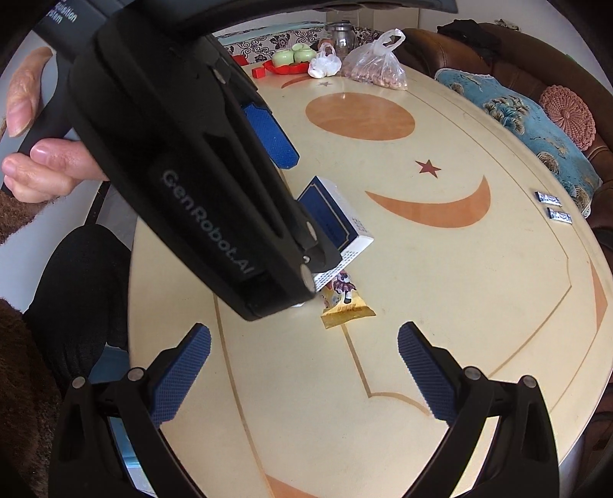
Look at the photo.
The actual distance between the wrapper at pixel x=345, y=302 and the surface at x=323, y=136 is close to 26.0cm.
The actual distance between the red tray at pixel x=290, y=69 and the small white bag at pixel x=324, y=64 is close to 11.2cm.
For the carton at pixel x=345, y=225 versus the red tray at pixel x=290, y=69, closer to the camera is the carton.
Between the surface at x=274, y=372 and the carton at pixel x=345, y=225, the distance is 12.3cm.
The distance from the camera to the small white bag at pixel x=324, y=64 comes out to 42.4cm.
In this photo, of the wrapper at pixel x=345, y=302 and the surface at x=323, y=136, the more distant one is the surface at x=323, y=136.
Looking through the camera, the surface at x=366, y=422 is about 14.2cm away.
